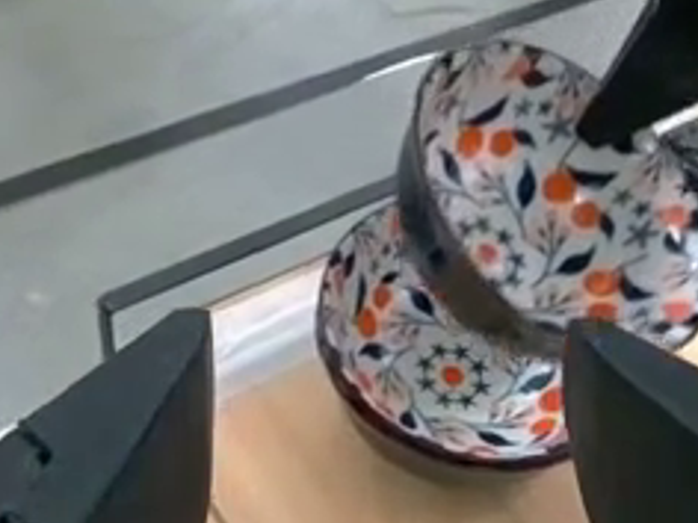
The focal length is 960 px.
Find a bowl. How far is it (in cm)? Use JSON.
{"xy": [445, 391], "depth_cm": 38.6}
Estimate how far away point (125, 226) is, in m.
1.752
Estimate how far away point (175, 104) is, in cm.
203.1
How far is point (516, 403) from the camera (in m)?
0.389
